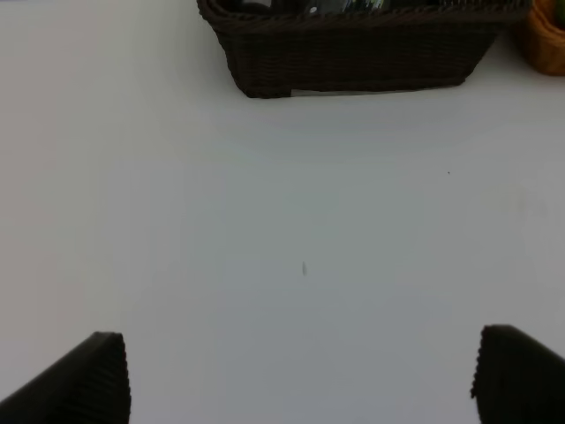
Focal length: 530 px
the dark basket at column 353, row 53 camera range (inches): 19.6
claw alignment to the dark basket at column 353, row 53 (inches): 2.4 to the right, 0.7 up
